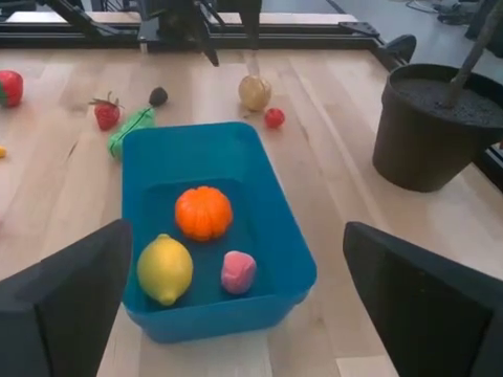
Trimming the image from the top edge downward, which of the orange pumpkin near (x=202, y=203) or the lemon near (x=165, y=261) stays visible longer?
the lemon
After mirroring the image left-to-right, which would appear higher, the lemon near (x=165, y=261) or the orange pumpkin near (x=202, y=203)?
the orange pumpkin
